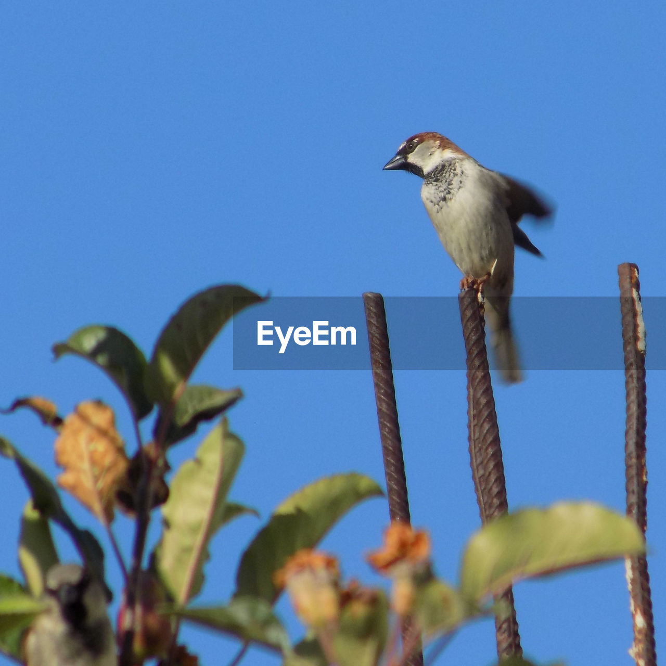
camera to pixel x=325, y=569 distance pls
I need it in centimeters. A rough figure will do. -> 65
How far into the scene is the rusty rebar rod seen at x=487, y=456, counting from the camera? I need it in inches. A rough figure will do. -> 35
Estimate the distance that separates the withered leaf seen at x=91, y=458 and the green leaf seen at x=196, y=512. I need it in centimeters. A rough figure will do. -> 5
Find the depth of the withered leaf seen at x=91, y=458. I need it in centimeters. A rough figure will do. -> 71
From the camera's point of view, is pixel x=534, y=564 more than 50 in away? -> nope
